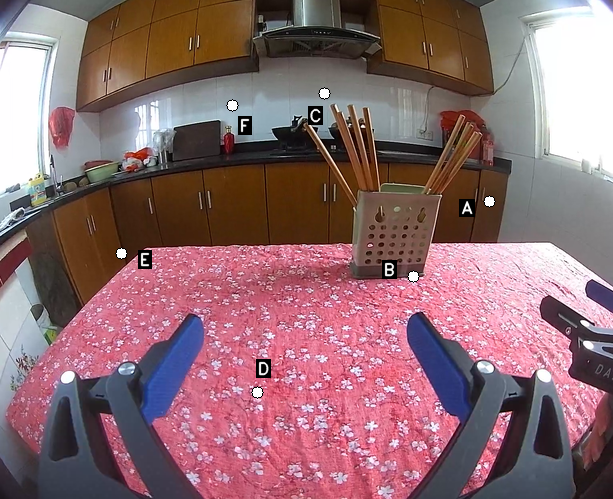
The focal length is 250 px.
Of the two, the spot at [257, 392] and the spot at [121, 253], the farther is the spot at [121, 253].
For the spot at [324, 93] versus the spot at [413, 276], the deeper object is the spot at [324, 93].
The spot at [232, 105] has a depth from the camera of 1.7 m.
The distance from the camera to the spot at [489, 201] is 1.6 m.
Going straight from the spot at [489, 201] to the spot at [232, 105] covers 2.2 m.
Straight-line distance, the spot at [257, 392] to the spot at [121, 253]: 1.8 m.
